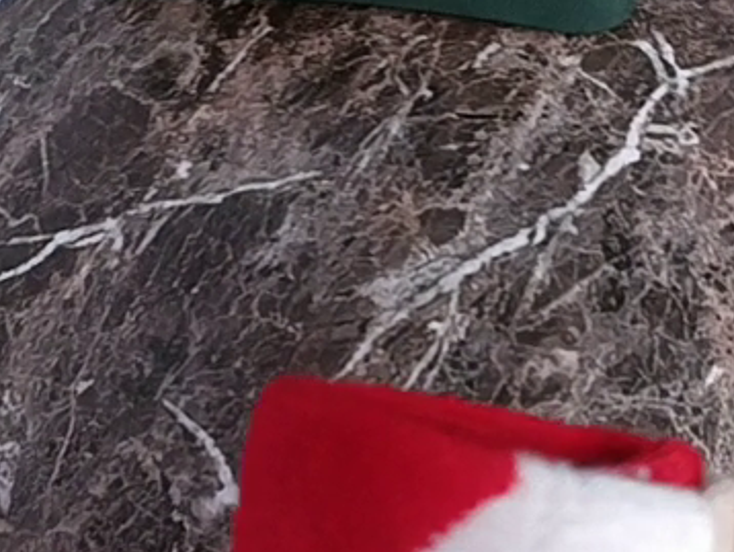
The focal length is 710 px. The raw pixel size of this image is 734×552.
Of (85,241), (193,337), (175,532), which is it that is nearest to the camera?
(175,532)

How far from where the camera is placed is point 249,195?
28.5cm

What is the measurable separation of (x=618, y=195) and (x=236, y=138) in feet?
0.52

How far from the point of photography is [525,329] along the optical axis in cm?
23.9

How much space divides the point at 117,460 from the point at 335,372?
9.4 cm

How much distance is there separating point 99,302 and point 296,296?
9.0 cm

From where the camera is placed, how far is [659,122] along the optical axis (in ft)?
0.84

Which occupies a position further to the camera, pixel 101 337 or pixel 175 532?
pixel 101 337

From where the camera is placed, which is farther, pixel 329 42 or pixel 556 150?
pixel 329 42

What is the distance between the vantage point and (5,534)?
0.26 meters

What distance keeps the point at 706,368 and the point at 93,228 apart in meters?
0.26

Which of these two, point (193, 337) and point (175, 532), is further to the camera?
point (193, 337)

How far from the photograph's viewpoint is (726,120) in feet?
0.82

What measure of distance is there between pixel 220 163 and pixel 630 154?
0.548 ft

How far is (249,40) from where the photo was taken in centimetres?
31.7

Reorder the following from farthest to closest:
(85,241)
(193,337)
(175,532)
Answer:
(85,241), (193,337), (175,532)

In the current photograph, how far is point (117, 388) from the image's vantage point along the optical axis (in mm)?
268

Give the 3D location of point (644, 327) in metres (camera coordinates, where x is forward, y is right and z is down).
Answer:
(0.229, 0.095, 0.017)

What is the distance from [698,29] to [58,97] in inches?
12.12

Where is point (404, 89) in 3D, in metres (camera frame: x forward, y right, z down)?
(0.286, 0.015, -0.078)

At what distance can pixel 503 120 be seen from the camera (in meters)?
0.27

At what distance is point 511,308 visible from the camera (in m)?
0.24

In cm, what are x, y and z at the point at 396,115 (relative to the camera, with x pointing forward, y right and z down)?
(28.2, 1.1, -6.5)
